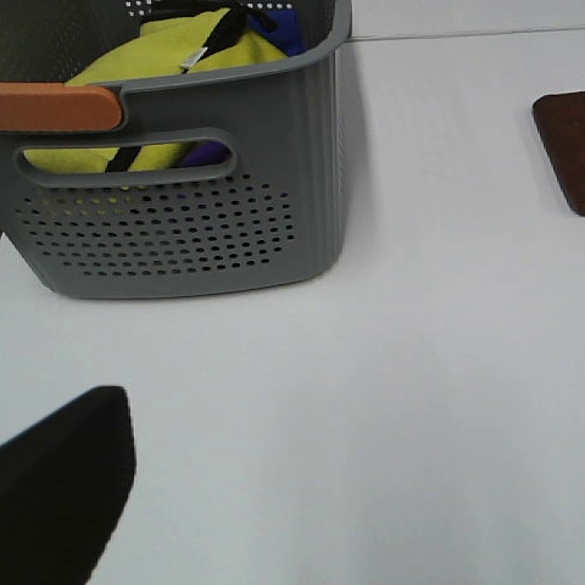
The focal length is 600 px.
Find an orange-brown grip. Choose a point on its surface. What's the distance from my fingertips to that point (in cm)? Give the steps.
Where the fingertips would meet: at (363, 423), depth: about 12.1 cm
Orange-brown grip: at (49, 107), depth: about 28.3 cm
Forward = object depth - fingertip depth = 28.3 - 12.1 = 16.2 cm
Right of the fingertips: about -14.6 cm
Down from the fingertips: about -10.5 cm
Total distance = sqrt(forward^2 + right^2 + down^2) = sqrt(16.2^2 + (-14.6)^2 + (-10.5)^2) = 24.2 cm
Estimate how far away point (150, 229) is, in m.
0.370
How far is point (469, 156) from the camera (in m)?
0.525
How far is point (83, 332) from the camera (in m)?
0.419
